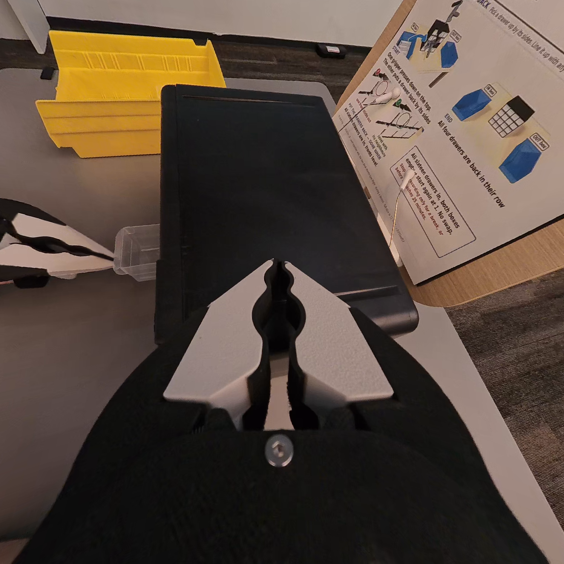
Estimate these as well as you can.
farther one between point (103,368) and point (163,296):
point (103,368)
distance from camera to point (211,371):
0.071 m
true distance point (163,296) to point (326,231):
0.117 m
line length point (211,371) to point (447,414):
0.063 m
depth of point (447,414):
0.060 m
